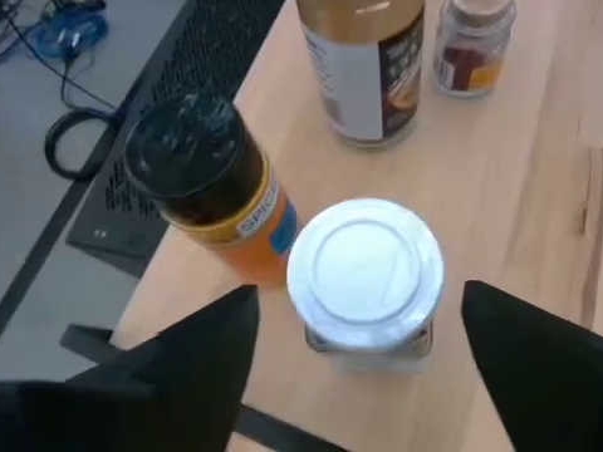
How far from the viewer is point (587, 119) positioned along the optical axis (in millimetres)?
383

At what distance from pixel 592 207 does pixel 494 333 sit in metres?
0.346

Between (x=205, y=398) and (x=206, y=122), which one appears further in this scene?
(x=206, y=122)

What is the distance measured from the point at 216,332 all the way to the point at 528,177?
0.383 meters

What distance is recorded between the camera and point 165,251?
255mm

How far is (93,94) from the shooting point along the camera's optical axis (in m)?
1.599

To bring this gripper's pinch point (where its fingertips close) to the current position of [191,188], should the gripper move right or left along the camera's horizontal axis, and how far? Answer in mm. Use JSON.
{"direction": "left", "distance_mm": 53}

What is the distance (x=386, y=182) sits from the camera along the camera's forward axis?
24.0cm

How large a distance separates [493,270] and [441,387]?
6.6 centimetres

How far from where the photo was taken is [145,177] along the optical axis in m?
0.137

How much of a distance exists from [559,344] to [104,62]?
1915 mm

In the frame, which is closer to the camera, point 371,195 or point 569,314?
point 371,195

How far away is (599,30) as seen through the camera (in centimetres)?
41.9

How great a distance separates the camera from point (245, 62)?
70.5 centimetres

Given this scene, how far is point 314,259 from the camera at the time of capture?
0.117 meters

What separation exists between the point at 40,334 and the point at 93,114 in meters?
0.787

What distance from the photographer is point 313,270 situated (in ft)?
0.377

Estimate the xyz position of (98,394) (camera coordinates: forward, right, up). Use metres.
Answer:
(0.045, -0.022, -0.018)

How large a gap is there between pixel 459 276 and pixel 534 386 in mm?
144

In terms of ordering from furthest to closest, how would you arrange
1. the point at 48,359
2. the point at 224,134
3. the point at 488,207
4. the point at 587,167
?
1. the point at 48,359
2. the point at 587,167
3. the point at 488,207
4. the point at 224,134

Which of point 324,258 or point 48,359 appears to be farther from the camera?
point 48,359

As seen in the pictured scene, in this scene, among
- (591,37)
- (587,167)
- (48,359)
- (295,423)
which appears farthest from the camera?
(48,359)

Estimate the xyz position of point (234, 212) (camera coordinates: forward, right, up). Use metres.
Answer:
(0.149, -0.024, 0.005)

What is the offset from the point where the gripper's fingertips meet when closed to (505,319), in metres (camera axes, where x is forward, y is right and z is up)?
(-0.027, 0.025, 0.001)

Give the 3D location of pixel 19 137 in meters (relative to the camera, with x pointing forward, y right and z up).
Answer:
(1.596, -1.057, 0.333)

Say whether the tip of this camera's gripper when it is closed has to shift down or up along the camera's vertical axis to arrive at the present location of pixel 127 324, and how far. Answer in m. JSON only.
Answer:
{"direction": "down", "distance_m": 0.037}

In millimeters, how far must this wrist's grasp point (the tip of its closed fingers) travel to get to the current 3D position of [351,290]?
5
